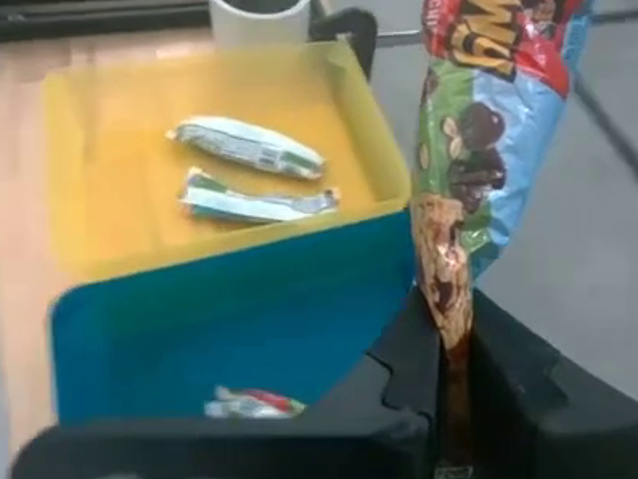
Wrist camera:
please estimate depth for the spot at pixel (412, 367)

Looking through the camera, the spot at pixel (412, 367) is about 7.1 centimeters away.

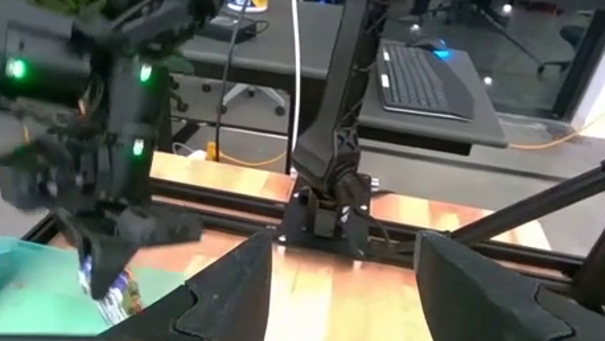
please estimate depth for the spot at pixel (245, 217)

Looking through the camera, the spot at pixel (245, 217) is about 64.5 centimeters away.

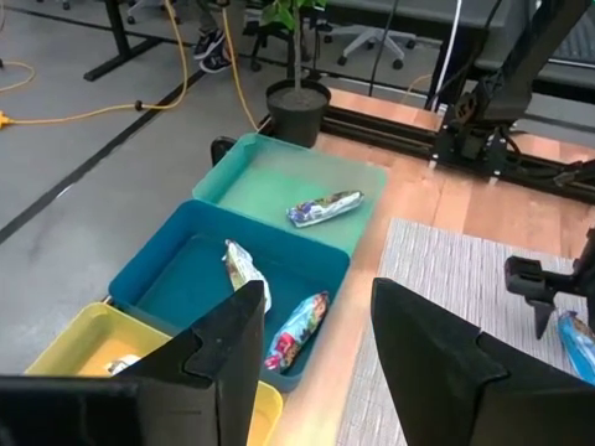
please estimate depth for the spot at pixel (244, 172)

Looking through the camera, the spot at pixel (244, 172) is about 72.5 centimeters away.

